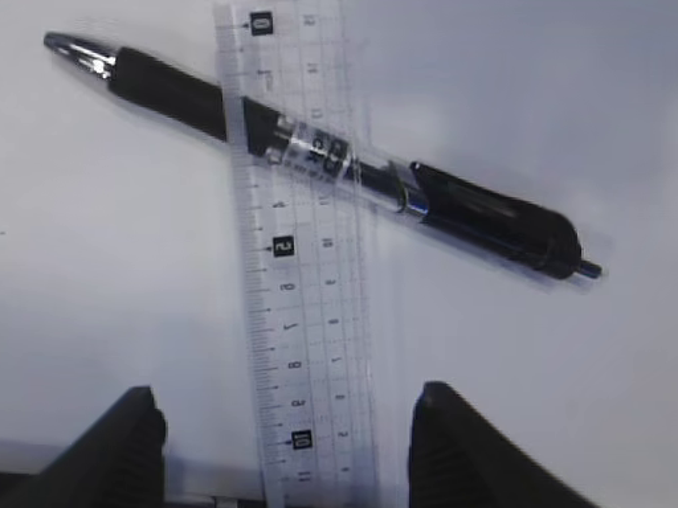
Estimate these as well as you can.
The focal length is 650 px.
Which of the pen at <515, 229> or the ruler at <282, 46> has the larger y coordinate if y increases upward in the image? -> the ruler
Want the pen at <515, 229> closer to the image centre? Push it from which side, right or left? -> right
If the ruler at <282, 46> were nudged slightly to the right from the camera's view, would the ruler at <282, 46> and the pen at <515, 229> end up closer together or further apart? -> closer together
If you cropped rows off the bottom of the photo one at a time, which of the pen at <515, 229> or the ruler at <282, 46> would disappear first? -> the pen
